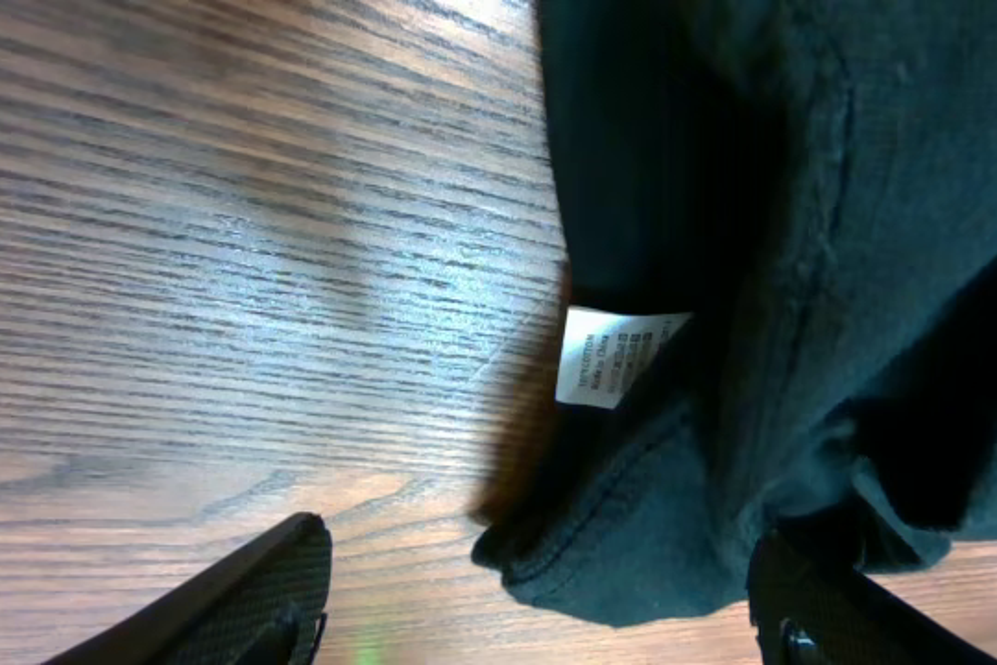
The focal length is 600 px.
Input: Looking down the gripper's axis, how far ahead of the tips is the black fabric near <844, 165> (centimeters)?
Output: 1.7
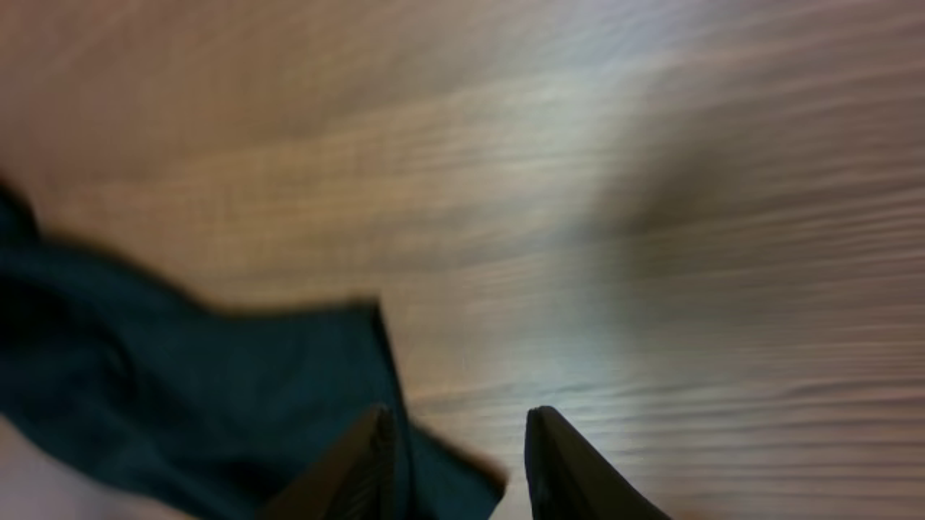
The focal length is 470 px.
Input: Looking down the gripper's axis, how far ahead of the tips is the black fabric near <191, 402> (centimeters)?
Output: 21.3
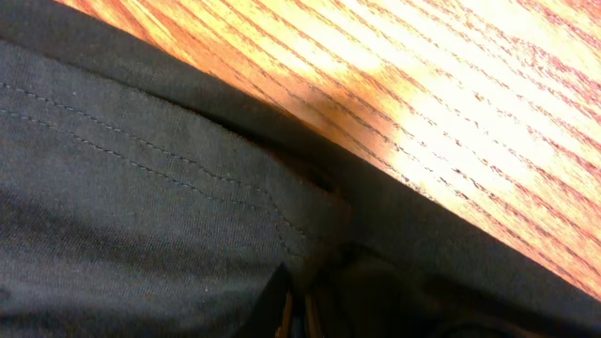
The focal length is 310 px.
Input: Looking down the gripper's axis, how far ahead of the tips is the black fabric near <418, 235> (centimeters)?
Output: 1.3
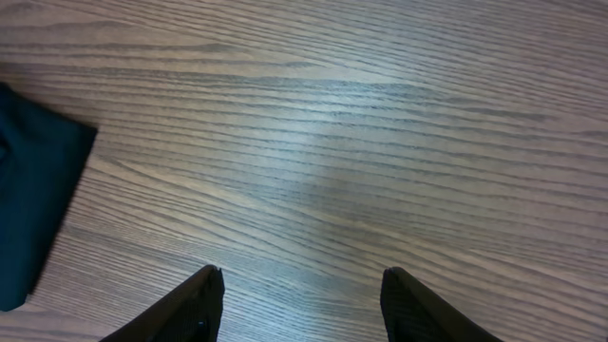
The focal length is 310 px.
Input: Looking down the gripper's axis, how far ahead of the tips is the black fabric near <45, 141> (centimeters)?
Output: 18.5
